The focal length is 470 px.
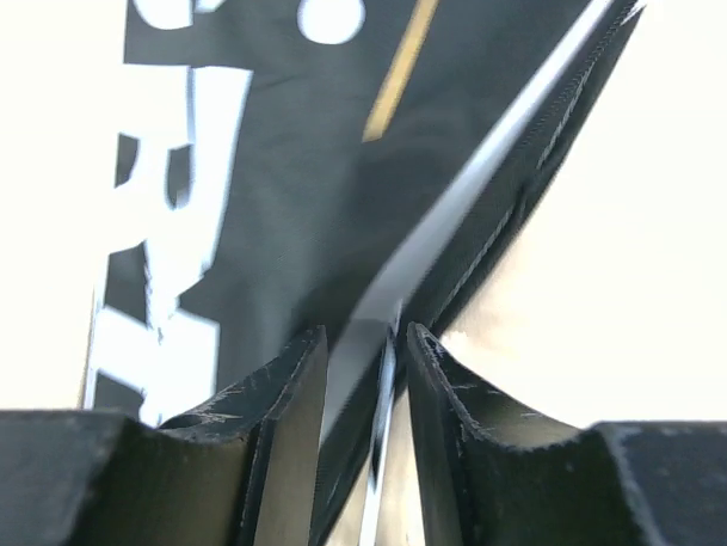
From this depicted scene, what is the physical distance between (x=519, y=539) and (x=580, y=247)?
0.177 meters

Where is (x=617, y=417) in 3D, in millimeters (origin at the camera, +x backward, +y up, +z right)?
(-201, -63, 111)

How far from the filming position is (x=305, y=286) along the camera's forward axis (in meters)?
0.187

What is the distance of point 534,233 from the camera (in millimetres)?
198

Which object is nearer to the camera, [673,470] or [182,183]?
[673,470]

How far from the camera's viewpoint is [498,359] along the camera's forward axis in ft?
0.692

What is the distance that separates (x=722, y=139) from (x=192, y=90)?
0.209 m

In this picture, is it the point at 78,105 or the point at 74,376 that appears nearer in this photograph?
the point at 78,105

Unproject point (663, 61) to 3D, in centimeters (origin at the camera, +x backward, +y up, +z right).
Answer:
(-17.6, 8.0, 11.4)

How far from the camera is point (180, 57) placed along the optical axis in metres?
0.195

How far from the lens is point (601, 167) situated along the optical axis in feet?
0.615

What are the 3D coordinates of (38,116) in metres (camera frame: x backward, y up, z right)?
(-0.255, 0.085, -0.177)

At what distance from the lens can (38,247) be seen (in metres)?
0.271

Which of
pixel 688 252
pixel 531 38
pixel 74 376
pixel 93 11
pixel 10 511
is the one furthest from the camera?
pixel 74 376

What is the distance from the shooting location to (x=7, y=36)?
0.824ft

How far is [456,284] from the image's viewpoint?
0.189 metres

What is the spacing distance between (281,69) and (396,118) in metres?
0.051

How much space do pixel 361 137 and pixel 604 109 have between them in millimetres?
97

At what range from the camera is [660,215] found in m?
0.184

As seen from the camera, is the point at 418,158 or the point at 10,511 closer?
the point at 10,511

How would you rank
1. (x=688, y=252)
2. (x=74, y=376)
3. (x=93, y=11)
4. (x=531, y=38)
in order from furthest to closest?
(x=74, y=376), (x=93, y=11), (x=688, y=252), (x=531, y=38)

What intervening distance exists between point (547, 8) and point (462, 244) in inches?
3.37

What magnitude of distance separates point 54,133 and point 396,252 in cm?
20.6
